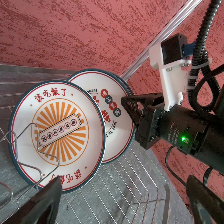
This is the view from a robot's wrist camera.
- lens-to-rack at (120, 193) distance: 14.3 in.
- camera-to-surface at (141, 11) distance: 17.9 in.
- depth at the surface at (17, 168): 9.5 in.
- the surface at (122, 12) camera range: 16.6 in.
